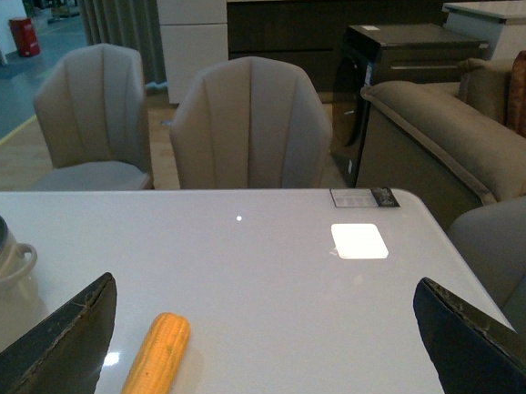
**If the hand keeps moving straight where it points, how far until the fingertips are level with the corn at <155, 367>?**
180 millimetres

**Shift the hand to face the corn at <155, 367>: how much over and up or down?**
Left 97 millimetres, then down 282 millimetres

